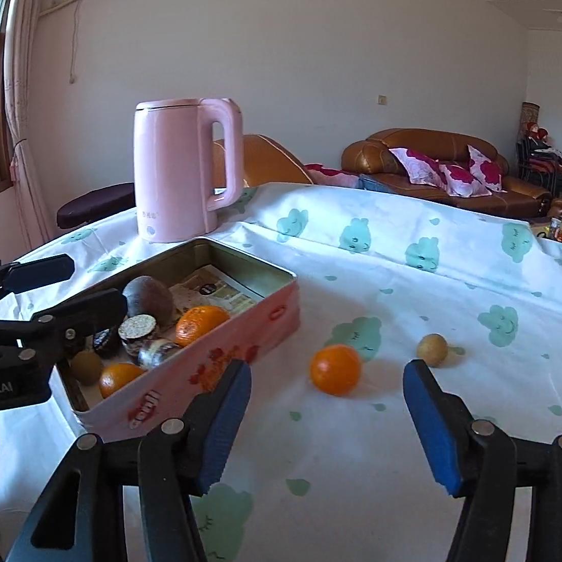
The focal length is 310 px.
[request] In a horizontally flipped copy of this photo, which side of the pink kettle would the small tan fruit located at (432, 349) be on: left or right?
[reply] left
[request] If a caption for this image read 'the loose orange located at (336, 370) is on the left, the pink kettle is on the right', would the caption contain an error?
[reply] yes
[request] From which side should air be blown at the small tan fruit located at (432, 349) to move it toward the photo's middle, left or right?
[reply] right
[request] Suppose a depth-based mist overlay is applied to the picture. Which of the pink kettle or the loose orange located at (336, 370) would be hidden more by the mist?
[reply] the pink kettle
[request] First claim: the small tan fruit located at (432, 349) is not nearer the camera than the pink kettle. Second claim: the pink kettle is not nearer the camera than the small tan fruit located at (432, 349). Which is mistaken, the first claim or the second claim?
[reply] the first claim
